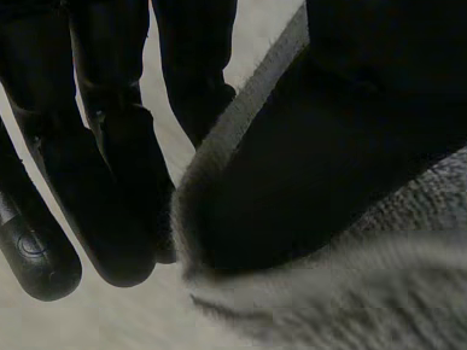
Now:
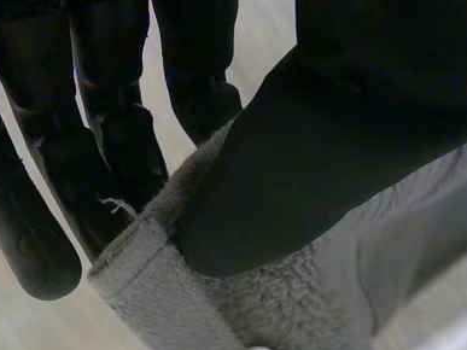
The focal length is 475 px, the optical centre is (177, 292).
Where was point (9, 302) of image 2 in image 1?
out of view
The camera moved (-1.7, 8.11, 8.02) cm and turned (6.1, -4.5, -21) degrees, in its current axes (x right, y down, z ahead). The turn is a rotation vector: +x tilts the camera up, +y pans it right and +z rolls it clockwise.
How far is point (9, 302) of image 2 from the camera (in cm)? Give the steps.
Match in image 1: out of view, so can't triangulate
Depth by eye ≈ 61.3 cm
